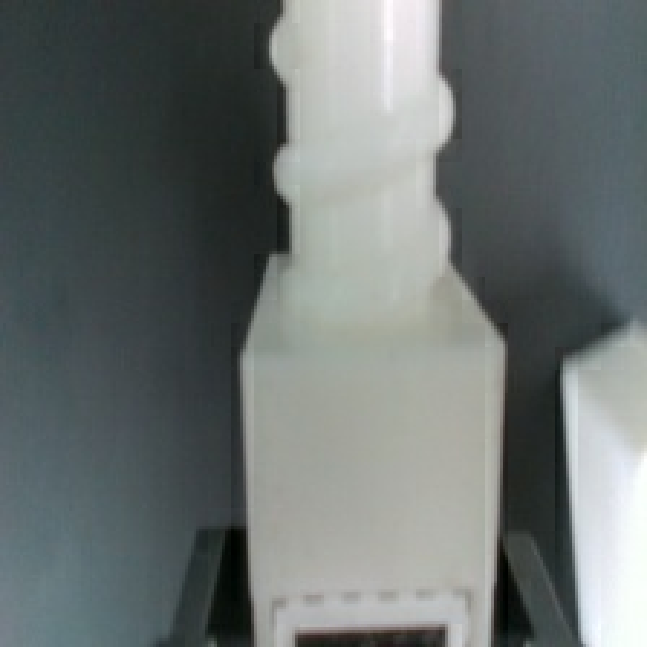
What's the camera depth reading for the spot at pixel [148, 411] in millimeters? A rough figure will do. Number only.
114
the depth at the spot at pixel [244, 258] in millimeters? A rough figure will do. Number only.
111
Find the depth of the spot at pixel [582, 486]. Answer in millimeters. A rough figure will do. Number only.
116
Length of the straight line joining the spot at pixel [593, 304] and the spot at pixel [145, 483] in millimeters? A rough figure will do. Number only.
119
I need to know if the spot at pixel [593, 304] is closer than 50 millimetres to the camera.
No
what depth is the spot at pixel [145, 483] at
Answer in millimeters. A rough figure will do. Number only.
117
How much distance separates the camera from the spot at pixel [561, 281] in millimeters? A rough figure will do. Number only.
119
